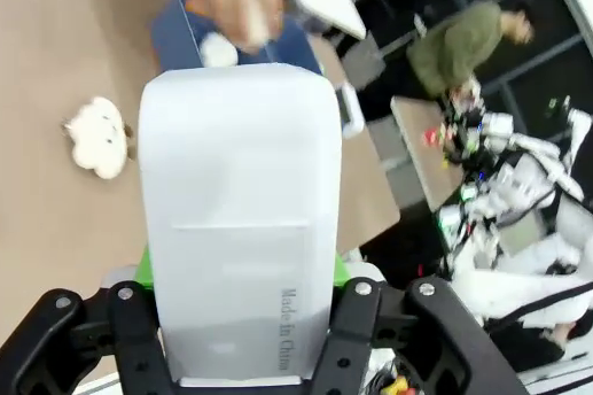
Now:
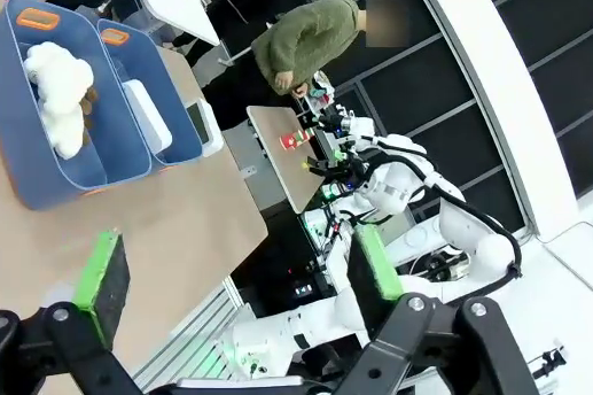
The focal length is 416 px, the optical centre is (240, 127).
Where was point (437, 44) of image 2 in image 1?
[578, 45]
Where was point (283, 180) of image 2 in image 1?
[422, 177]
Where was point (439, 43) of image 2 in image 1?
[580, 44]
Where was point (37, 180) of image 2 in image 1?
hidden
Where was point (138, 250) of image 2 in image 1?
hidden
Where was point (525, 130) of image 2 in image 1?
out of view
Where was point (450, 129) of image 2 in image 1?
[588, 135]
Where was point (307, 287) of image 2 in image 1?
hidden
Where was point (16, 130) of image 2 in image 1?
hidden
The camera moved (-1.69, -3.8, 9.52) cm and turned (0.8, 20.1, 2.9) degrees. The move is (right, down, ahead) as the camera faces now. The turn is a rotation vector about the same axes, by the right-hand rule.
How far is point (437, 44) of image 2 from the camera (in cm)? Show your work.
Match in image 1: (578, 45)
Lens distortion: too large to triangulate
Depth ~ 399.8 cm
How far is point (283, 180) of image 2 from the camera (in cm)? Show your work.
Match in image 1: (422, 177)
Lens distortion: too large to triangulate
Depth ~ 201.1 cm
